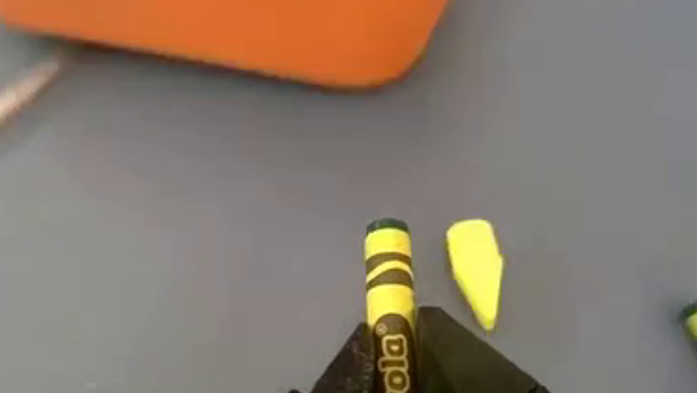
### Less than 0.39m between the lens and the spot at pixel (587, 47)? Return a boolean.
true

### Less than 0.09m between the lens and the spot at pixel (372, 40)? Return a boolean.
false

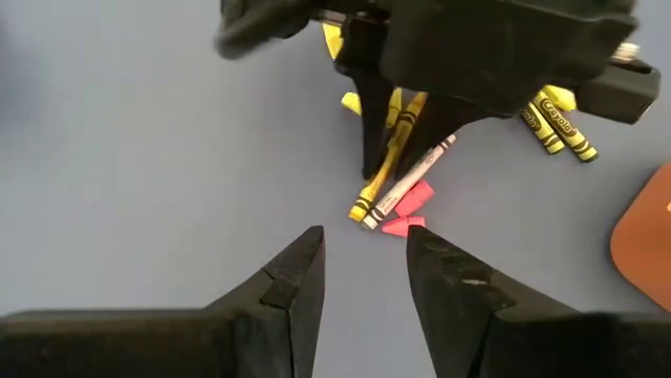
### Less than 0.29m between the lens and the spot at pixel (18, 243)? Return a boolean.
true

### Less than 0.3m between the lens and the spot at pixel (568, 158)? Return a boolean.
true

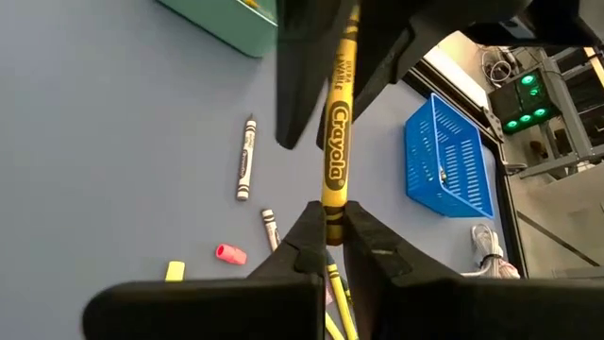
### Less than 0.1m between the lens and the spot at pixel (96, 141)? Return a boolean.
false

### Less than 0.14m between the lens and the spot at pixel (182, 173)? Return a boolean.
false

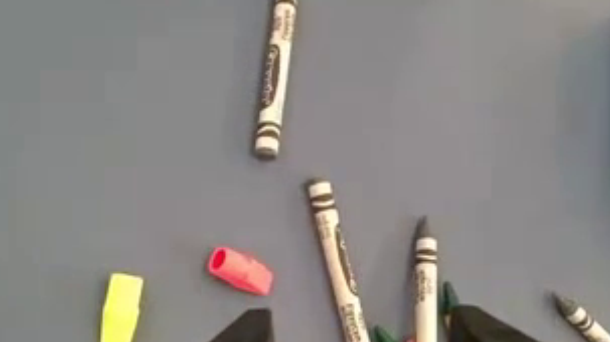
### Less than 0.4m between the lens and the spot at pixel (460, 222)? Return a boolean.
true

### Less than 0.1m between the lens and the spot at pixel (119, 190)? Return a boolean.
false

